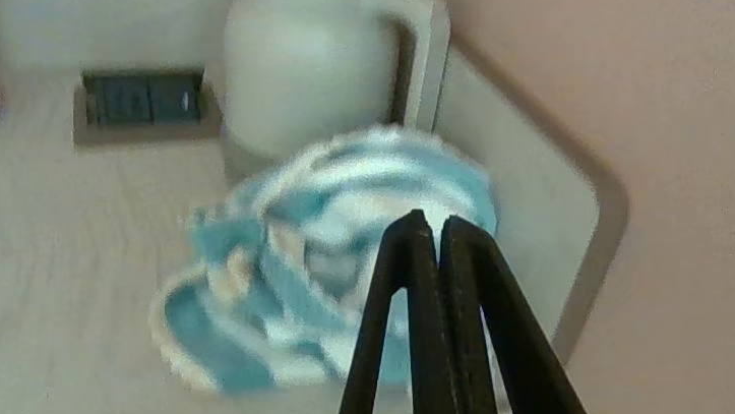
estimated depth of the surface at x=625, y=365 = 14.1 inches
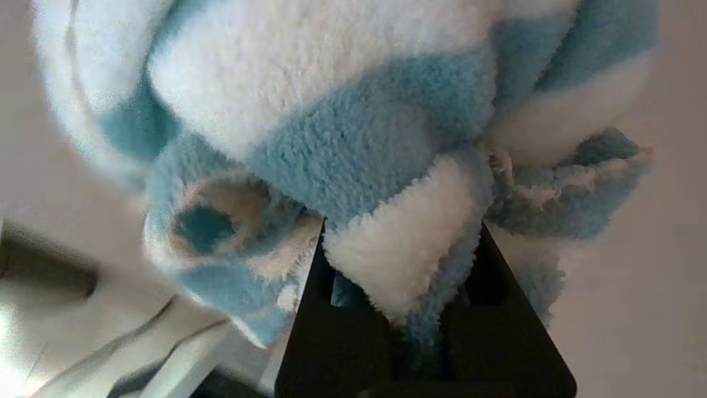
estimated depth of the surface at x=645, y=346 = 10.2 inches
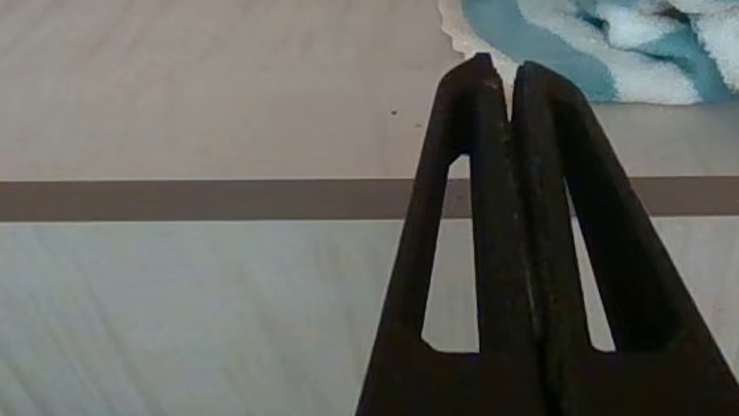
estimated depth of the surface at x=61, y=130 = 13.7 inches
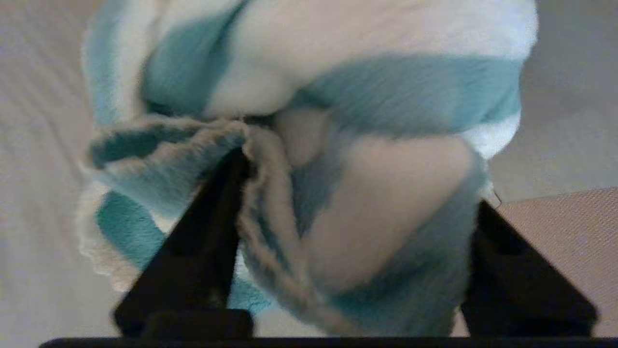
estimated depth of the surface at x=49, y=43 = 7.8 inches
